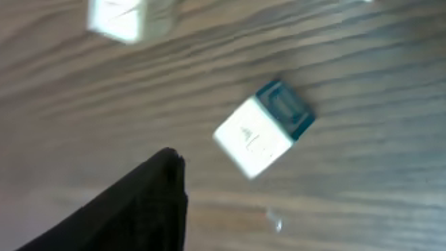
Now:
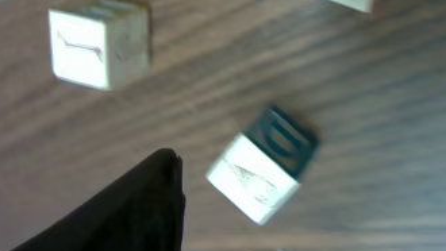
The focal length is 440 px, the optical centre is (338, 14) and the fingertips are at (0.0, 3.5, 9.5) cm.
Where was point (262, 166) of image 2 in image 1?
[264, 129]
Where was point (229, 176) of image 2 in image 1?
[234, 135]
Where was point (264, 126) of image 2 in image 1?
[269, 94]
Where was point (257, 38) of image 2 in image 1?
[272, 16]
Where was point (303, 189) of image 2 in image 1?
[294, 156]
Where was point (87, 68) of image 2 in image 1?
[121, 24]
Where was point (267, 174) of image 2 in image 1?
[267, 137]
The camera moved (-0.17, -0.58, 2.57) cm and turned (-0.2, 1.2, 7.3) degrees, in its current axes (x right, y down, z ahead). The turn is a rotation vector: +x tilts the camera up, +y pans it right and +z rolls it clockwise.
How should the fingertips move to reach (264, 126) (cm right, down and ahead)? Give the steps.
Same point in image 1: (269, 94)
Lens distortion: small
Corrected for the turn = (269, 94) rotated by (0.2, -1.2, -7.3) degrees = (270, 101)
Shift in y = 101 - 126 = -25 px
Pixels from centre = 101 - 14 = 87 px
Depth = (focal length * move down - pixels from centre * move ahead) / shift = (440 * (-0.58) - 87 * 2.57) / (-25) = (-255.2 - 223.59) / (-25) = -478.79 / (-25) = 19.2 cm
Right of the camera = (x - centre x) * depth / focal length = (264 - 338) * 19.2 / 440 = -3.2 cm
Down from the camera = (y - centre y) * depth / focal length = (126 - 14) * 19.2 / 440 = 4.9 cm
From the fingertips = (right, down, depth) - fingertips = (-3.2, 4.9, 19.2) - (0.0, 3.5, 9.5) = (-3.2, 1.4, 9.7) cm
Is that point where the fingertips would close? no
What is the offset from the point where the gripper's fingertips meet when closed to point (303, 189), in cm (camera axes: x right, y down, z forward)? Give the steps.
Same point in image 1: (294, 156)
Lens distortion: small
Corrected for the turn = (294, 156) rotated by (0.2, -1.2, -7.3) degrees = (303, 160)
Shift in y = 160 - 189 = -29 px
Pixels from centre = 160 - 14 = 146 px
Depth = (focal length * move down - pixels from centre * move ahead) / shift = (440 * (-0.58) - 146 * 2.57) / (-29) = (-255.2 - 375.22) / (-29) = -630.42 / (-29) = 21.7 cm
Right of the camera = (x - centre x) * depth / focal length = (303 - 338) * 21.7 / 440 = -1.7 cm
Down from the camera = (y - centre y) * depth / focal length = (189 - 14) * 21.7 / 440 = 8.6 cm
From the fingertips = (right, down, depth) - fingertips = (-1.7, 8.6, 21.7) - (0.0, 3.5, 9.5) = (-1.7, 5.1, 12.2) cm
Is that point where the fingertips would close? no
